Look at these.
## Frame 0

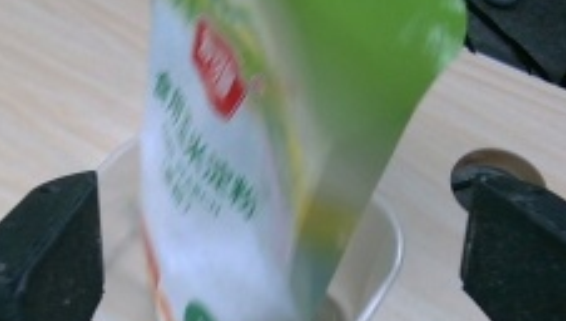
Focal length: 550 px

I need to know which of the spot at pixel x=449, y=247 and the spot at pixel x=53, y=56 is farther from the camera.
I'd go with the spot at pixel x=53, y=56.
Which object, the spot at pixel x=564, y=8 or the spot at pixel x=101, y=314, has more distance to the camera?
The spot at pixel x=564, y=8 is the more distant one.
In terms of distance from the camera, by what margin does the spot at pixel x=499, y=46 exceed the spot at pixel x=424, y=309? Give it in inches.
It's 36.8 inches farther away.
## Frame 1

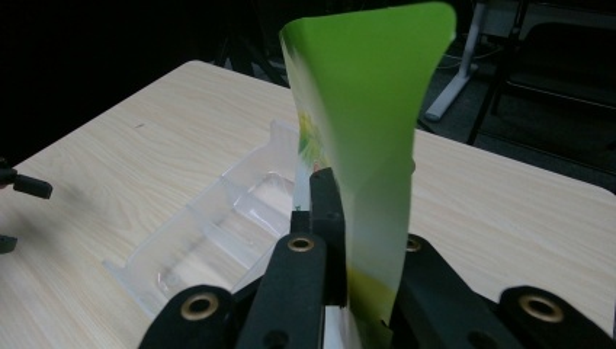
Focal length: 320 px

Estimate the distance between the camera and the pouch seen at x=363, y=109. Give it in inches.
Close to 2.2 inches.
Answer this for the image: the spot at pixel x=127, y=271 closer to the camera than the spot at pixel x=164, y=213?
yep
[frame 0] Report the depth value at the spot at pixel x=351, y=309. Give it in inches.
Depth: 10.3 inches.
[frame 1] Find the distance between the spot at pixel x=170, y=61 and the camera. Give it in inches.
About 54.4 inches from the camera.
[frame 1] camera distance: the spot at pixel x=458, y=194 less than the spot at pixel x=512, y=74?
yep
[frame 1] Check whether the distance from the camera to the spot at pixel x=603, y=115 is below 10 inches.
nope
